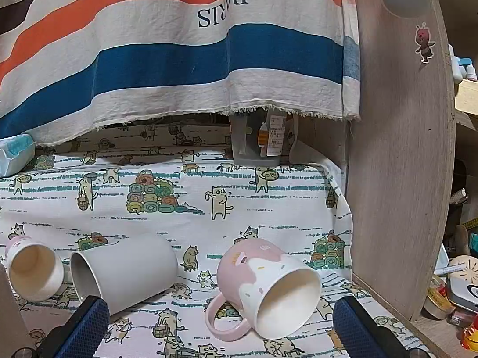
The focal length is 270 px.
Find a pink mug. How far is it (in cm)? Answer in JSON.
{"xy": [274, 276], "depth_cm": 23.0}
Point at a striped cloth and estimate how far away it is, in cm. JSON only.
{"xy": [52, 31], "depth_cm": 30.5}
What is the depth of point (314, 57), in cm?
29.4
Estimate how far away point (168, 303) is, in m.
0.308
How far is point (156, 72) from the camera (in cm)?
32.2
